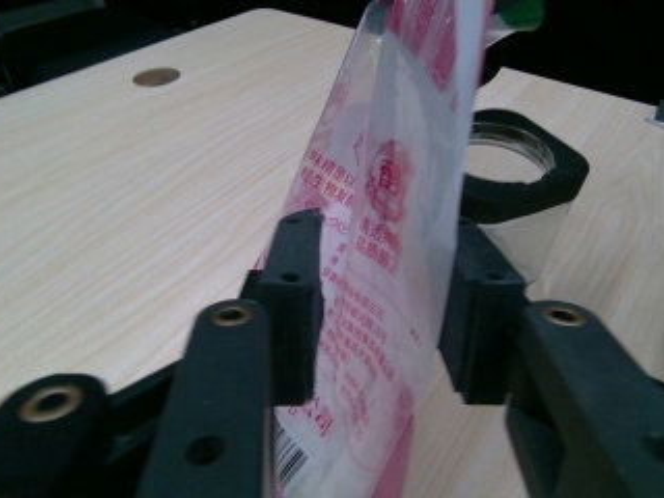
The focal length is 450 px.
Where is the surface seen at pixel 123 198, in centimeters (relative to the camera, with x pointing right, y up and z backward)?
(-15.2, 3.7, -33.1)

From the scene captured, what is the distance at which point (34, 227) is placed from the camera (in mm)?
309

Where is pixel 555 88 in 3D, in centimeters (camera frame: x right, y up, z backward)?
(23.1, 16.7, -45.7)

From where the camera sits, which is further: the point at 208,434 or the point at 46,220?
the point at 46,220

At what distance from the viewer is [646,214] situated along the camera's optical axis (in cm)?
31.1

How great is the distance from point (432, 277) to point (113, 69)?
0.538 meters

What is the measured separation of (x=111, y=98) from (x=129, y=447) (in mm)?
469

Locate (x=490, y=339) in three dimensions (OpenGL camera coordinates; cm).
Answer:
(2.8, -1.6, -8.0)

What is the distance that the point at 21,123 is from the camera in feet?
1.360

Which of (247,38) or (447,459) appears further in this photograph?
(247,38)

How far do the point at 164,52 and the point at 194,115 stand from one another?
6.74 inches

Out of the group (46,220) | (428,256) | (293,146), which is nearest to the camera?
(428,256)

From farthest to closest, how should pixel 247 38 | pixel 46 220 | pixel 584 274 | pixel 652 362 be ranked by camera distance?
pixel 247 38, pixel 46 220, pixel 584 274, pixel 652 362

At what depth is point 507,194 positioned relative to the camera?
19.7 centimetres

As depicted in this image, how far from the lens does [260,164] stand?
360 millimetres

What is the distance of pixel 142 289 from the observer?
0.266 metres

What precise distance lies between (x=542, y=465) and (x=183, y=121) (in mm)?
415

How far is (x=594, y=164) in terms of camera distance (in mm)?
355

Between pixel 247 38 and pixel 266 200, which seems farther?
pixel 247 38

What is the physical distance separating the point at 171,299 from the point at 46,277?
0.082m

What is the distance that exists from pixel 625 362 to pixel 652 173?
0.362 metres

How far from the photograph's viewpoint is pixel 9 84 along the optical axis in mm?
977

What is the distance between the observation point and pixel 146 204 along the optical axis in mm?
325
